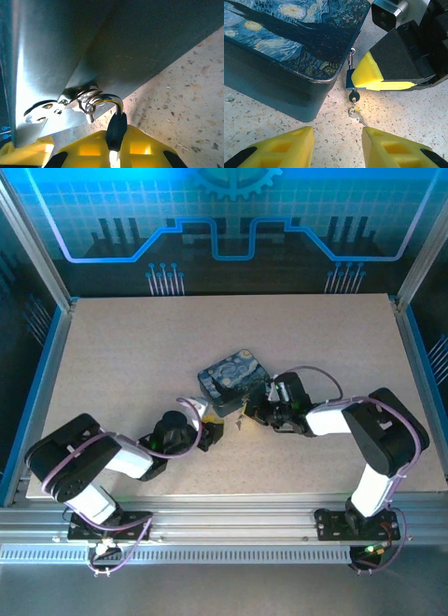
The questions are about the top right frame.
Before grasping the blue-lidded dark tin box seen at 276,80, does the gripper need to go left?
yes

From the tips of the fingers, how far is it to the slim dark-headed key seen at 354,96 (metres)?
approx 0.077 metres

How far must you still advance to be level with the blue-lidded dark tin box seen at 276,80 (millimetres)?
The blue-lidded dark tin box seen at 276,80: 19 millimetres.

